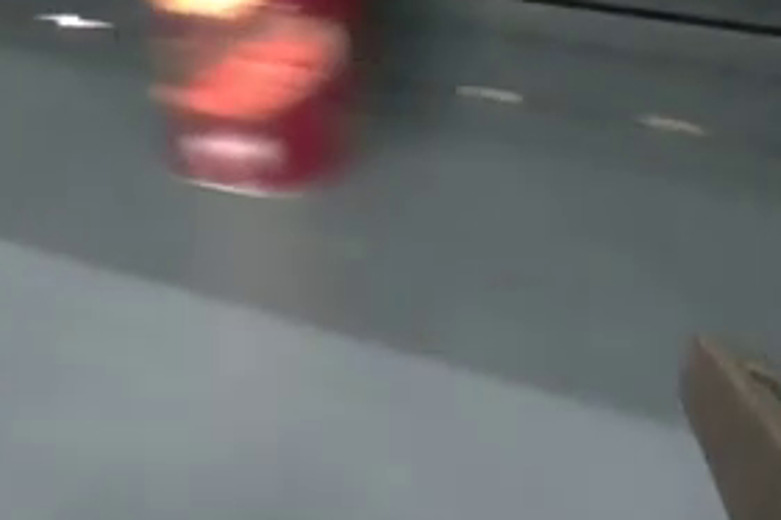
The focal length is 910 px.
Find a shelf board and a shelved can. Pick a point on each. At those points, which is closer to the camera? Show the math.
Shelf board: at (309, 443), depth ≈ 26.2 cm
Shelved can: at (257, 40), depth ≈ 33.2 cm
Compare the depths: 26.2 < 33.2
Closer: shelf board
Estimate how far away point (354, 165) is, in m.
0.387
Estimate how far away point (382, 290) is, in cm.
32.0
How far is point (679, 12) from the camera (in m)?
0.391
